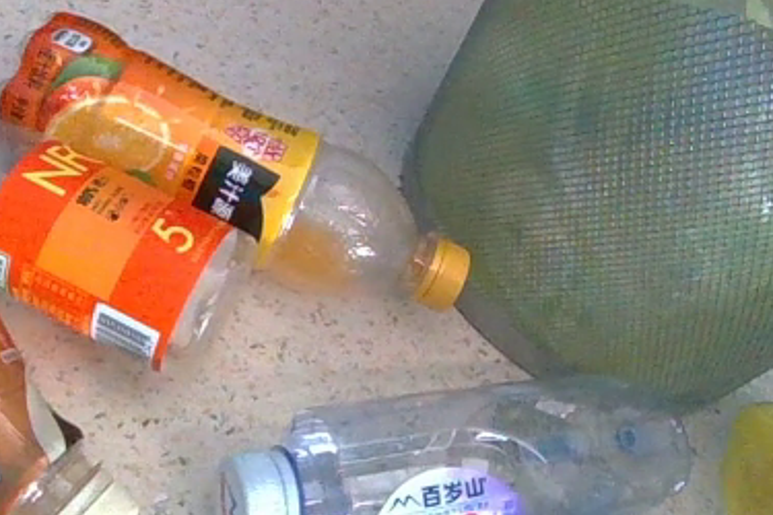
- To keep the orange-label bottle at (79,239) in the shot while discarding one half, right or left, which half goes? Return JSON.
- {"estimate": "right"}
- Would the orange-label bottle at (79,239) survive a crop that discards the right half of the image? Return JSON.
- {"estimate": "yes"}
